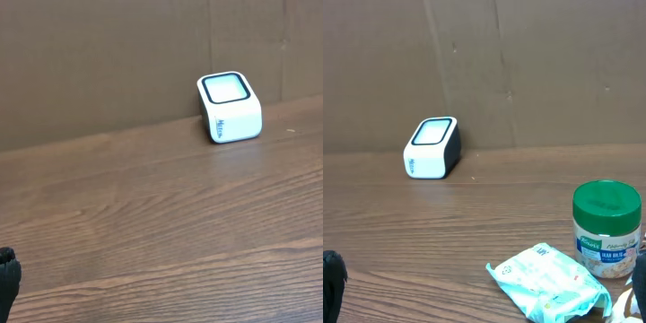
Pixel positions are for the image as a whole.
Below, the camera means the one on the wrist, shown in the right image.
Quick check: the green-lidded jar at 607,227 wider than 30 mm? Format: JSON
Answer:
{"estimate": true}
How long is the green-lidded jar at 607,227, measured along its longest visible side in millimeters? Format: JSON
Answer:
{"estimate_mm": 101}
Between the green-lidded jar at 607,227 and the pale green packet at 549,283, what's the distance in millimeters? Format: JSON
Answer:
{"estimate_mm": 77}
